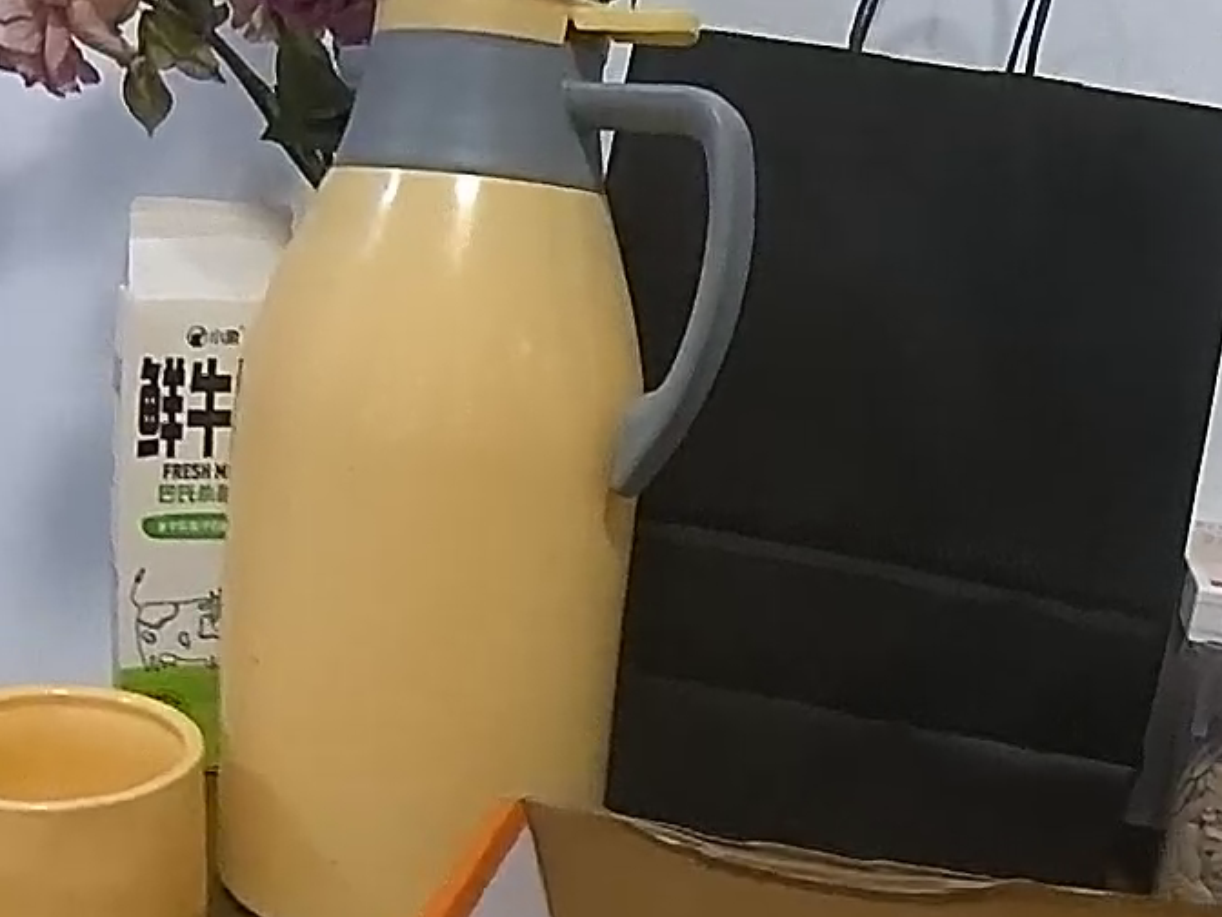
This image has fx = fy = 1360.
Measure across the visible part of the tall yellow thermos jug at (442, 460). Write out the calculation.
Physical size: about 12.9 cm
Edges: (241, 403), (629, 514)
Apparent size = sqrt((629 - 241)^2 + (514 - 403)^2) = 404 px
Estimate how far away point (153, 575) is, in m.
0.50
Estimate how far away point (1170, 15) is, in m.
0.57
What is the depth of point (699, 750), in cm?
56.1
